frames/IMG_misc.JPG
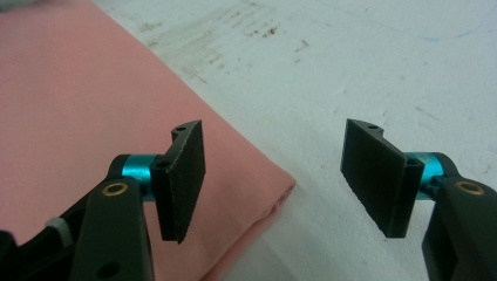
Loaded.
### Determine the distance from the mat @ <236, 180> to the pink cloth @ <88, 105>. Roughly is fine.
12 centimetres.

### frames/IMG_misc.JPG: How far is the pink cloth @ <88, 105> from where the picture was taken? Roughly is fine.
17 centimetres.

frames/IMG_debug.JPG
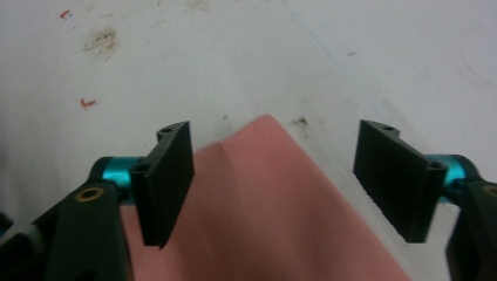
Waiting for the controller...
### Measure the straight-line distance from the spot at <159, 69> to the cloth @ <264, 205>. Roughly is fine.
11 centimetres.

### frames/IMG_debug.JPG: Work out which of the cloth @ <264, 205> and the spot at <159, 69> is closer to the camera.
The cloth @ <264, 205>.

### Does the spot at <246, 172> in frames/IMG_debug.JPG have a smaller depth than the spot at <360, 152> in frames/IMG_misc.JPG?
No.

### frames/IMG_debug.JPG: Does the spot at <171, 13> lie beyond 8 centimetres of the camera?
Yes.

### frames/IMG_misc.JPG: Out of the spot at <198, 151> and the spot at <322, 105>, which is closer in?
The spot at <198, 151>.

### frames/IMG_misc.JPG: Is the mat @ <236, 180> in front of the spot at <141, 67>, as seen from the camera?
Yes.

